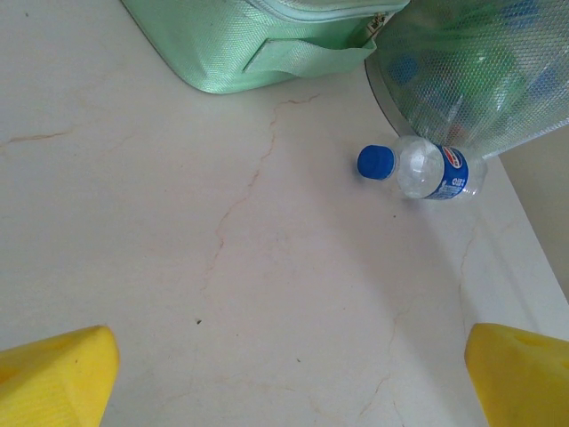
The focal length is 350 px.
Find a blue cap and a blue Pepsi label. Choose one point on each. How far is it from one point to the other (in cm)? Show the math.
Blue cap: pixel (376, 160), depth ≈ 30.2 cm
Blue Pepsi label: pixel (455, 177), depth ≈ 33.7 cm
Gap across the image ≈ 8.7 cm
Depth gap = 33.7 − 30.2 = 3.5 cm
Distance = √(gap across the image² + depth gap²) = √(8.7² + 3.5²) = 9.4 cm
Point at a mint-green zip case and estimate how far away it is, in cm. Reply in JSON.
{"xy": [226, 46], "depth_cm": 22.3}
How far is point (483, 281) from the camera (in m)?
0.398
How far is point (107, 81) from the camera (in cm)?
21.7
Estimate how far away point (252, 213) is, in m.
0.245
